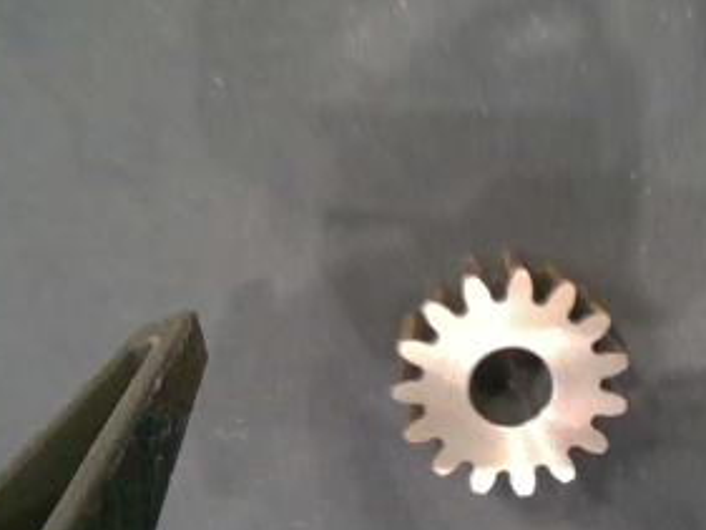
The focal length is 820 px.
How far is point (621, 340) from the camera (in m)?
0.164
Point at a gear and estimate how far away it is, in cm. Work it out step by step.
Pixel: (513, 360)
Edges: (441, 441), (594, 307)
Size in the image = √((594 − 441)² + (441 − 307)²) = 203 px
True size ≈ 3.6 cm
Distance from the camera = focal length × true size ÷ size in the image = 820 × 3.6 ÷ 203 = 14.5 cm
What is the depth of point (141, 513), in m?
0.101
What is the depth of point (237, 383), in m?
0.168
